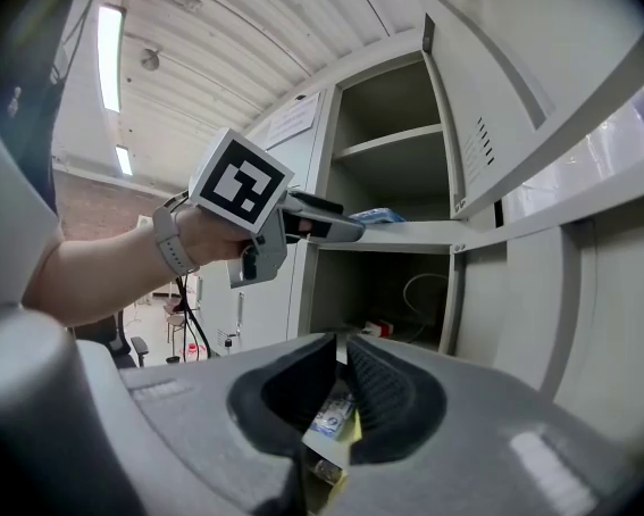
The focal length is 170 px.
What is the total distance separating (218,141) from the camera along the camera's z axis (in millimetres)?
110

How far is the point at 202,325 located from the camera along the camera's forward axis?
61.6 cm

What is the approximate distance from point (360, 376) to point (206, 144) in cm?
336.7

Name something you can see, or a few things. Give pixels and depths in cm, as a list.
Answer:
- packet (378, 214): 22.3 cm

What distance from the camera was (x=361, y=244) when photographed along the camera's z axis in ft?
0.855

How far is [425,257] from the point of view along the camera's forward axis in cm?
52.9

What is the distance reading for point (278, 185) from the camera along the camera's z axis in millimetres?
141

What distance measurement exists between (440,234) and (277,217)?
18.8cm

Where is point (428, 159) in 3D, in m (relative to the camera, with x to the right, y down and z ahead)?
(0.243, -0.228, 0.320)

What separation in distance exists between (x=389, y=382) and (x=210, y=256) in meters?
0.193

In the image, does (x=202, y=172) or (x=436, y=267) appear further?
(x=436, y=267)

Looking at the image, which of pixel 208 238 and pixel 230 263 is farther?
pixel 230 263

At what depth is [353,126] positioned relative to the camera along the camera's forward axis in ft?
1.364

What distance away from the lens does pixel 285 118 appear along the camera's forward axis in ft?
1.511

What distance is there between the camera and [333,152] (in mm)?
366

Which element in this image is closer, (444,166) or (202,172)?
(202,172)

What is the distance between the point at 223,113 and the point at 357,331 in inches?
102.32

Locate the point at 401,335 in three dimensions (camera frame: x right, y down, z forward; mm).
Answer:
(213, 215, 419)
